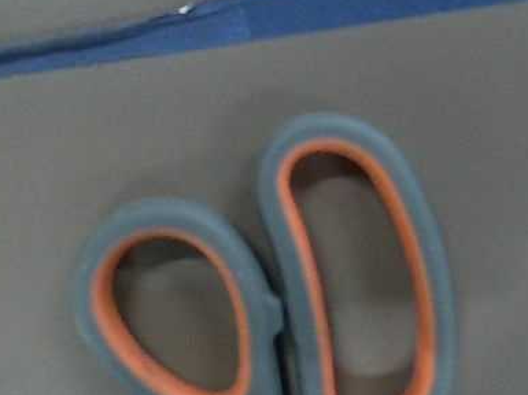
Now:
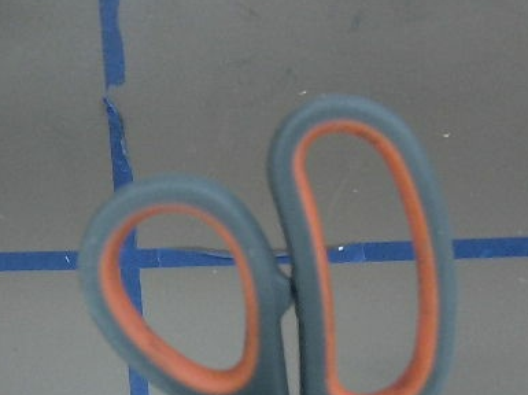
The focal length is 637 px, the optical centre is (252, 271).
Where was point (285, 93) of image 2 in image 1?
out of view
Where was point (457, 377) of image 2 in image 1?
[500, 305]
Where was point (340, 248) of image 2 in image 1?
[188, 17]
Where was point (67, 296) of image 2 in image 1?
out of view
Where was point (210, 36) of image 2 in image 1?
out of view
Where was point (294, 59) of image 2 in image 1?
out of view
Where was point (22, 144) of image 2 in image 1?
out of view
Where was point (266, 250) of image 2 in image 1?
moved
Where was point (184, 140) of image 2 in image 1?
out of view
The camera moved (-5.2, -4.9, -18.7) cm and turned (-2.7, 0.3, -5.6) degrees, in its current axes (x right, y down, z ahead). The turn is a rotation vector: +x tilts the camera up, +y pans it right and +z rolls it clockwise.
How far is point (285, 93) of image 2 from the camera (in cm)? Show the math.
In image 1: out of view, so can't triangulate
Depth: about 30.2 cm
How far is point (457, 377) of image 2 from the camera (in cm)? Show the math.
In image 1: (500, 305)
Lens distortion: small
With the camera's turn undone = (500, 305) rotated by (2.7, -0.3, 5.6) degrees = (493, 299)
Parallax in y = 299 - 377 = -78 px
Pixels from centre = 299 - 271 = 28 px
Depth = (focal length * move down - pixels from centre * move ahead) / parallax = (637 * (-4.9) - 28 * (-18.7)) / (-78) = (-3121.3 - (-523.6)) / (-78) = -2597.7 / (-78) = 33.3 cm
